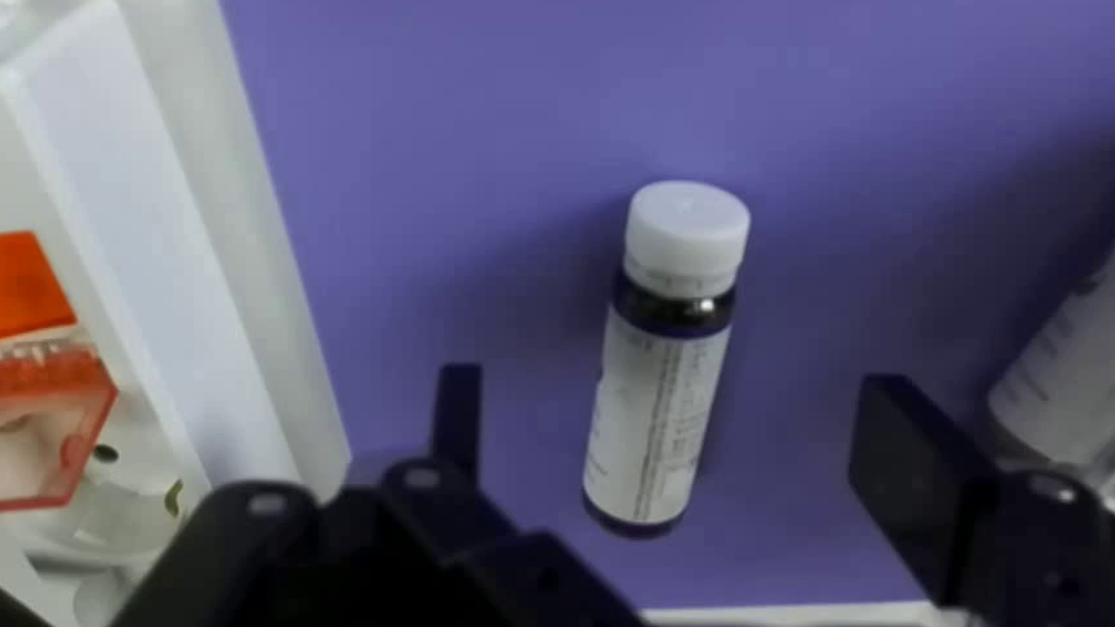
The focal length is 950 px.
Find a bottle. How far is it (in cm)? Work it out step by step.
Position in the image: (661, 385)
Endpoints: (602, 343), (722, 367)
Span in the image = sqrt((722 - 602)**2 + (367 - 343)**2) = 122 px
Real span ~ 2.4 cm
Depth = focal length * real span / span in the image = 950 * 2.4 / 122 = 18.7 cm
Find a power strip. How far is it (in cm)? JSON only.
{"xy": [145, 269], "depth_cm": 17.4}
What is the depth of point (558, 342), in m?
0.212
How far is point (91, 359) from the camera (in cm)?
17.5
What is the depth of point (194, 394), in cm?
18.9
